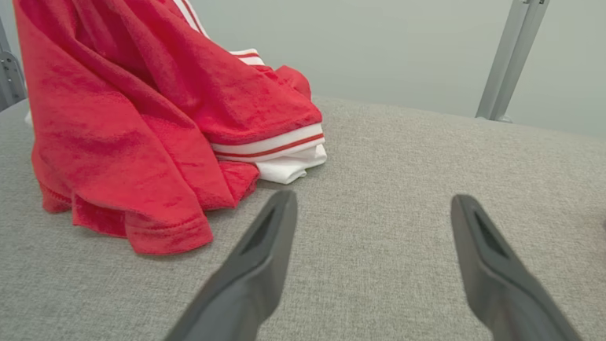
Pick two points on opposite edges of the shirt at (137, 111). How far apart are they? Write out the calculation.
True size ≈ 16.4 cm
Edge pixels: (82, 226), (190, 4)
Size in the image = sqrt((190 - 82)^2 + (226 - 4)^2) = 247 px
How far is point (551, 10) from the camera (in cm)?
66.9
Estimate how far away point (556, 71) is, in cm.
73.1
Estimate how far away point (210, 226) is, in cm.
24.6
